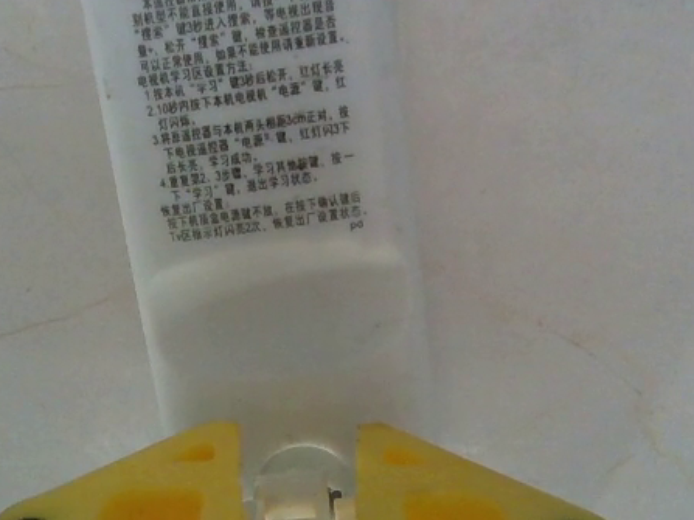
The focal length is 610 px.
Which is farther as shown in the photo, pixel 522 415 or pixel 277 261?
pixel 522 415

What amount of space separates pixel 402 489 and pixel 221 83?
0.062m

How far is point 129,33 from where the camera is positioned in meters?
0.088

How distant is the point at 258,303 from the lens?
9.5cm

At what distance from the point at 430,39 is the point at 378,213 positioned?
36mm

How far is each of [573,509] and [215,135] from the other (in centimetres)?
6.8

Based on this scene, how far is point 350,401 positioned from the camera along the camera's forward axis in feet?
0.328

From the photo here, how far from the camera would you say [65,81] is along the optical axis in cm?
10.5

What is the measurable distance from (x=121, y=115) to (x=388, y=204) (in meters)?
0.044

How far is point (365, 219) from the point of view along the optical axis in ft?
0.312

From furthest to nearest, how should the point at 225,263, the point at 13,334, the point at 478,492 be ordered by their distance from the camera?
the point at 13,334 > the point at 225,263 > the point at 478,492

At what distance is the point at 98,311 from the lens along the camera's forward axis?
115 millimetres

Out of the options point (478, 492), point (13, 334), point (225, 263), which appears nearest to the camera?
point (478, 492)

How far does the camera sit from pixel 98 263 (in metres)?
0.113

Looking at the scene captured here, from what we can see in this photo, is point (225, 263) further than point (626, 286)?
No

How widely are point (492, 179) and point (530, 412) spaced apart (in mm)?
47

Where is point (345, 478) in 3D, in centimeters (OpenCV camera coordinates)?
(0.0, 3.5, 10.0)

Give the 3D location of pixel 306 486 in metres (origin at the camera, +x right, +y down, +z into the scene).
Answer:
(-0.006, 0.035, 0.094)

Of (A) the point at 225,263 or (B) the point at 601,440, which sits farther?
(B) the point at 601,440

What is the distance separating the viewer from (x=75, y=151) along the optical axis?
108 millimetres

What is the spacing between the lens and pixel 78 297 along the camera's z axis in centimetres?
11.4

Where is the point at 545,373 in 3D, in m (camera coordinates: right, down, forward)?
(0.039, 0.022, 0.124)

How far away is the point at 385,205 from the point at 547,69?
0.138 feet
